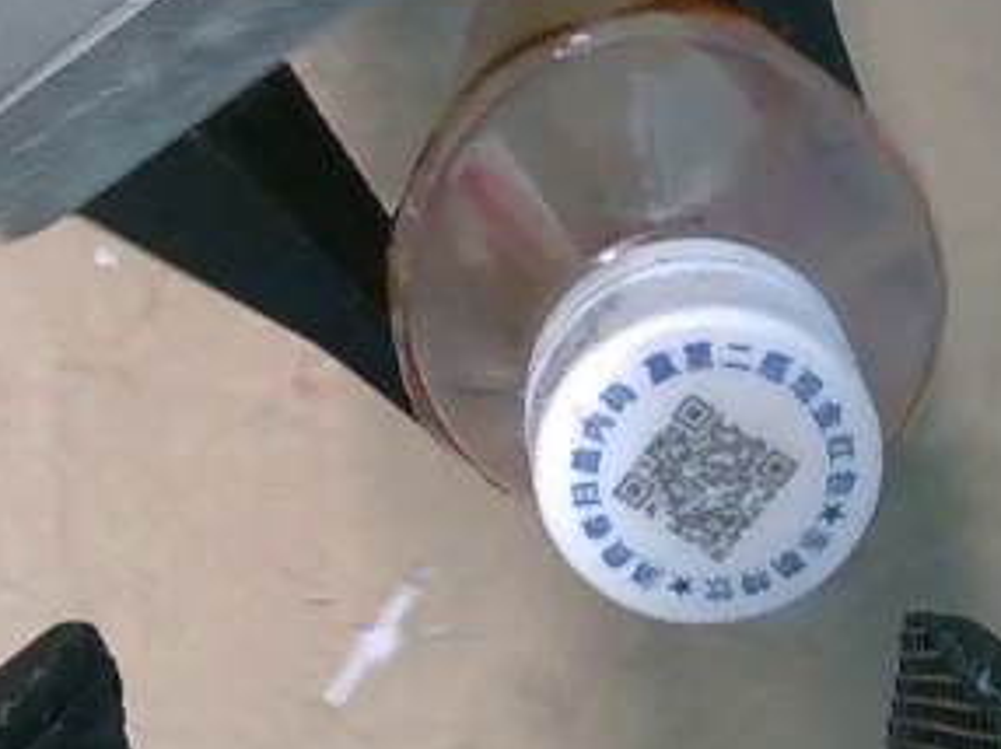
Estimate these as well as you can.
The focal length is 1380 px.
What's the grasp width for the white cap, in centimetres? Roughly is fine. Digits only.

3

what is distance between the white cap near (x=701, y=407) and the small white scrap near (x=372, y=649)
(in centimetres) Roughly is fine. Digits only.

23

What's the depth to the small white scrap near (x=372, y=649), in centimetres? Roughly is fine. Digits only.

32

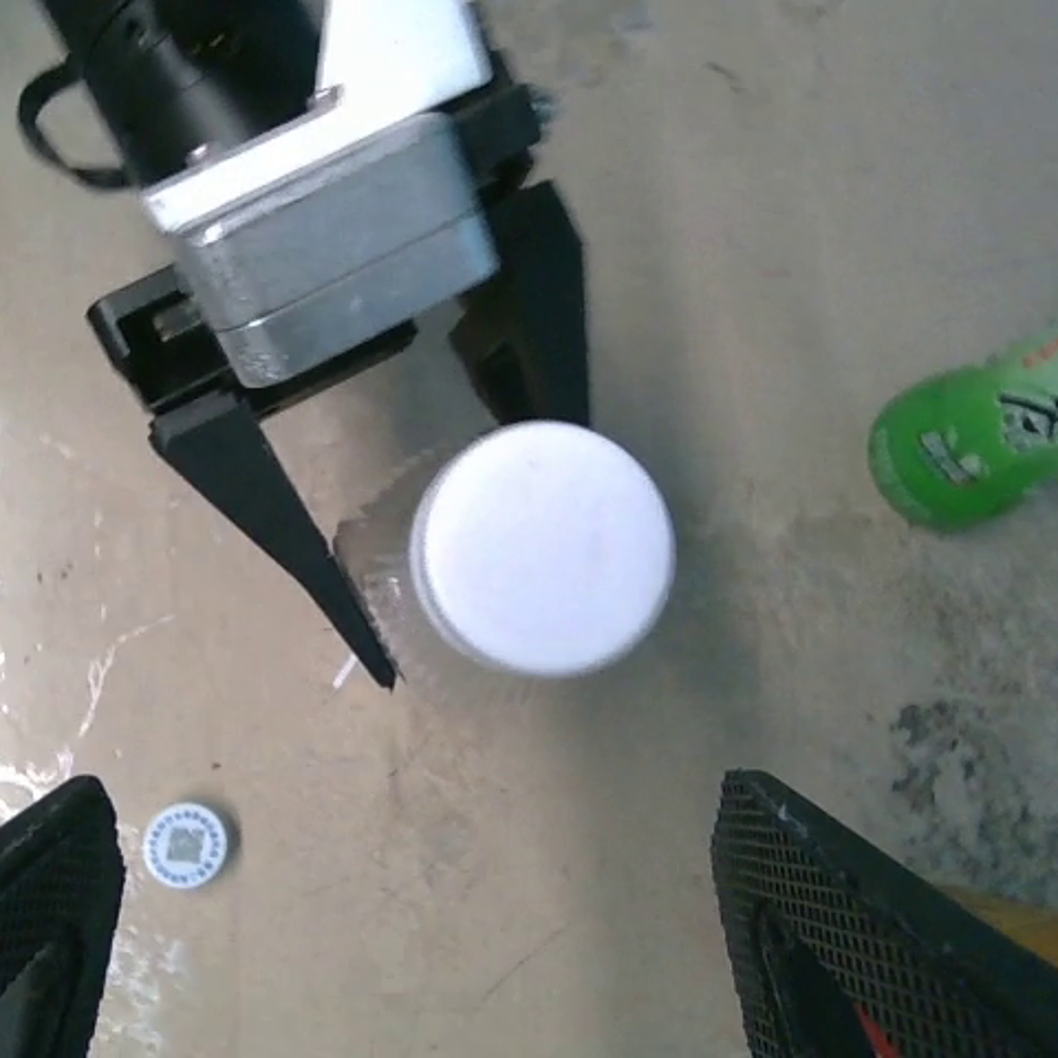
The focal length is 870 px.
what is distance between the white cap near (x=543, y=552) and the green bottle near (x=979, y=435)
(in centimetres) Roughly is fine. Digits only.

29

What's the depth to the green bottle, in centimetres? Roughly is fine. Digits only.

33

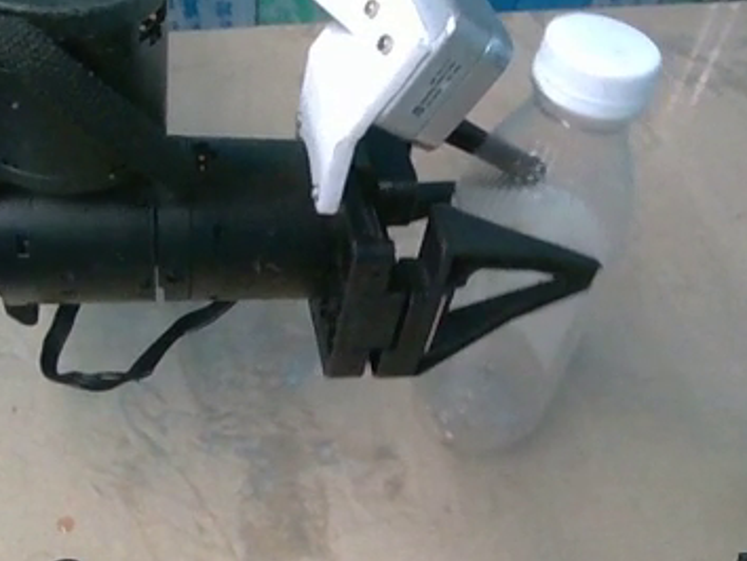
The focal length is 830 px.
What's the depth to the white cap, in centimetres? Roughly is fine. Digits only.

26

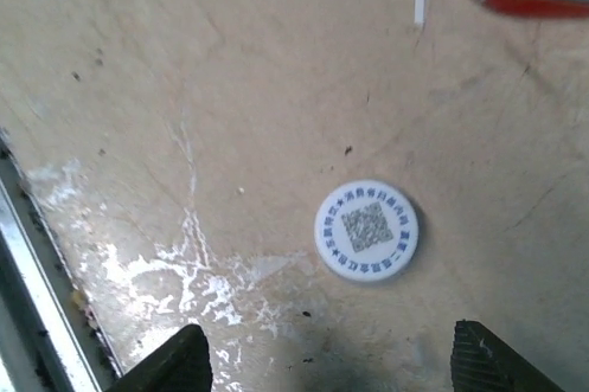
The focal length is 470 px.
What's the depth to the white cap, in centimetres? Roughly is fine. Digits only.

13

